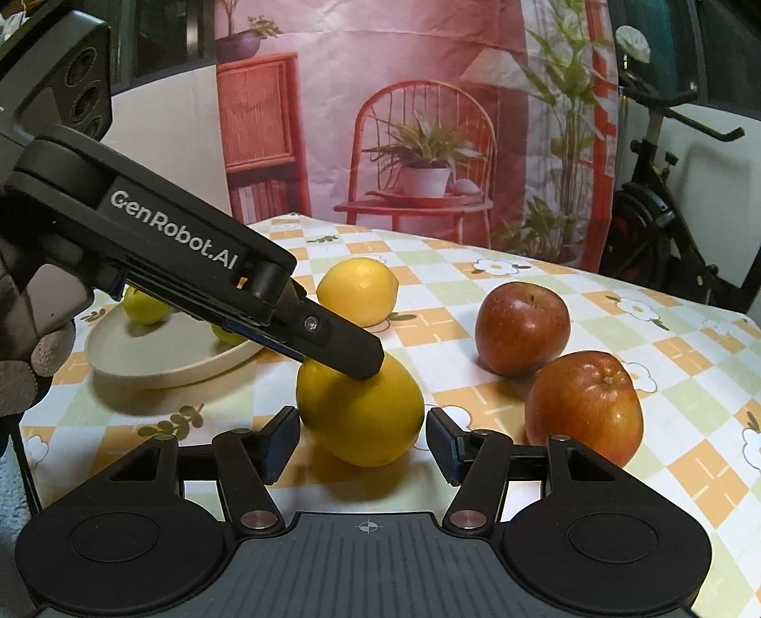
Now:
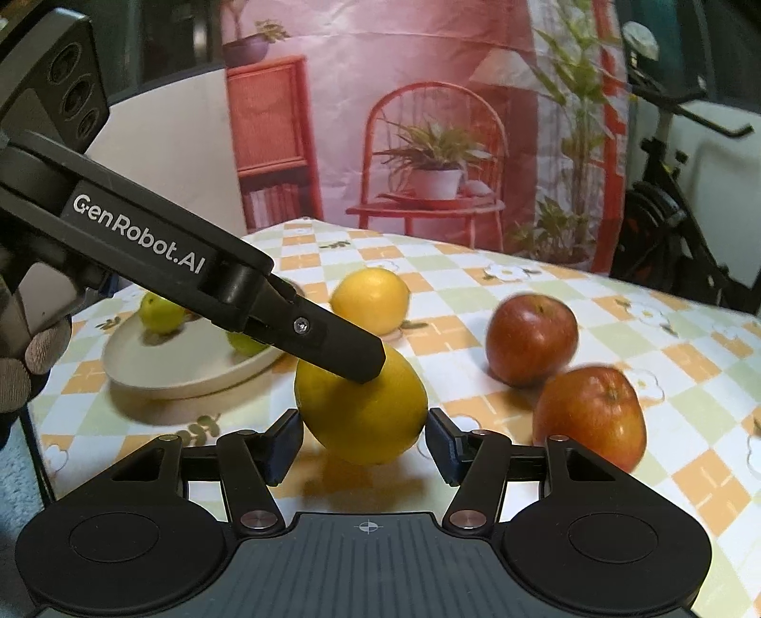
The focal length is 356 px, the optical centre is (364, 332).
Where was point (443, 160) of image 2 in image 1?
[432, 159]
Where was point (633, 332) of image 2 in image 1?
[624, 325]
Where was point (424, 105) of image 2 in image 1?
[414, 103]
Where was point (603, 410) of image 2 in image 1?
[599, 397]
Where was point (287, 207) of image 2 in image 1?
[275, 204]
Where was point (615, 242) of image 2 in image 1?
[603, 242]
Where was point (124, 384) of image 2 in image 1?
[108, 375]
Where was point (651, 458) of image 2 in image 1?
[646, 449]
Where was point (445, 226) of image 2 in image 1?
[433, 224]
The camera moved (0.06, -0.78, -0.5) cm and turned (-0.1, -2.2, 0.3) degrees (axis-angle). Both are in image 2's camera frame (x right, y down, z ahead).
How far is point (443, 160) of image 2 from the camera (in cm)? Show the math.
Same point in image 1: (432, 159)
Lens distortion: too large to triangulate
Estimated depth ≈ 85.2 cm
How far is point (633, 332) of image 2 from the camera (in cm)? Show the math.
Same point in image 1: (624, 325)
Lens distortion: too large to triangulate
Estimated depth ≈ 26.8 cm
